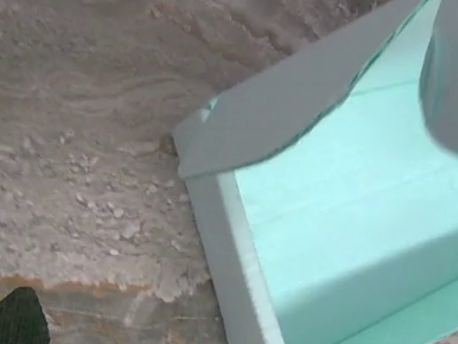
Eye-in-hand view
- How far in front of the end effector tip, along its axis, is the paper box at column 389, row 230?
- Roughly 13.2 cm.
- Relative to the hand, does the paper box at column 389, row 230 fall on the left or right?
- I'd say right.
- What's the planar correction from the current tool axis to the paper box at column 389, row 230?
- Go 3.8 cm to the right and 7.8 cm down.
